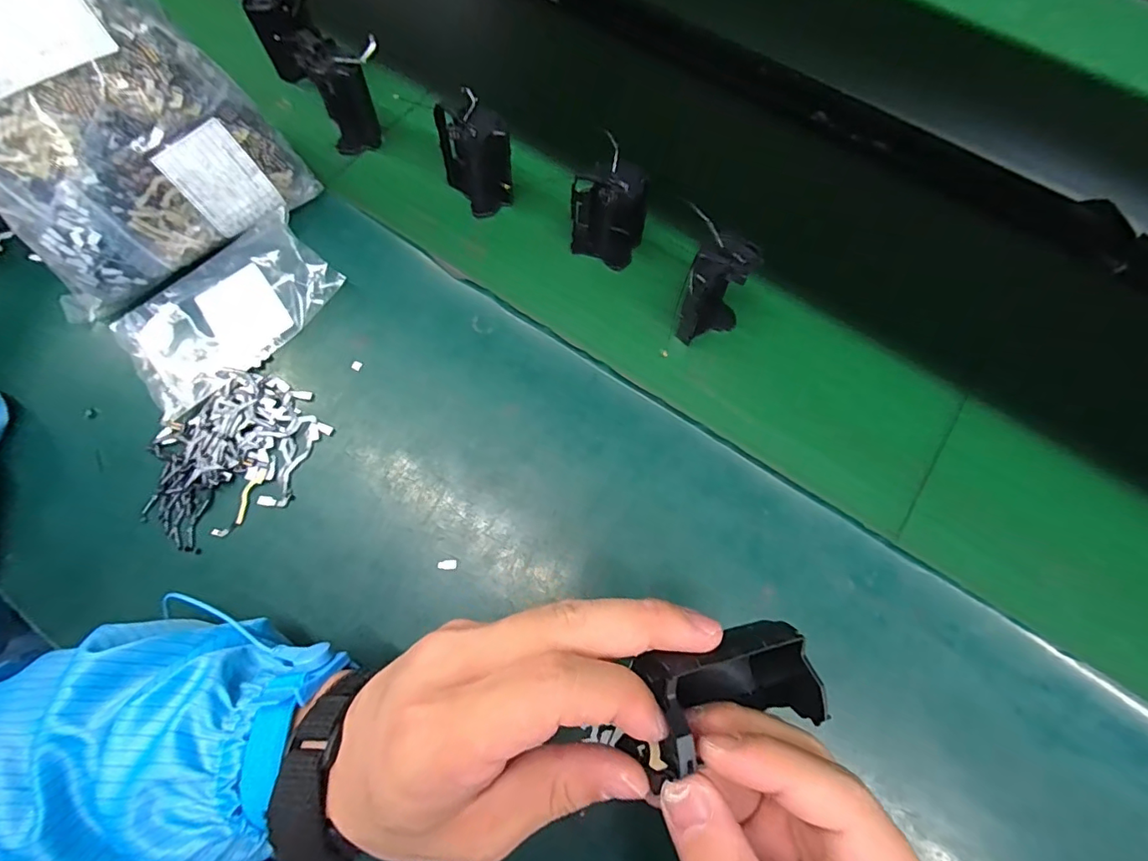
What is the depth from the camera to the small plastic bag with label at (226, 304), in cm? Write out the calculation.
Edges: (141, 379), (322, 258)
Actual size across the line of sight ≈ 15.3 cm
Size in the image = √((322 - 141)² + (379 - 258)²) = 218 px
Focal length ≈ 500 px
Depth = focal length × actual size / size in the image = 500 × 15.3 / 218 = 35.1 cm
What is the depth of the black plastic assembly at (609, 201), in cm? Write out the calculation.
Edges: (612, 134), (603, 264)
Actual size across the line of sight ≈ 9.4 cm
Size in the image = √((612 - 603)² + (264 - 134)²) = 130 px
Depth = focal length × actual size / size in the image = 500 × 9.4 / 130 = 36.2 cm
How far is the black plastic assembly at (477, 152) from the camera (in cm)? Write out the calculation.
Edges: (463, 86), (492, 217)
Actual size across the line of sight ≈ 10.0 cm
Size in the image = √((492 - 463)² + (217 - 86)²) = 134 px
Depth = focal length × actual size / size in the image = 500 × 10.0 / 134 = 37.3 cm
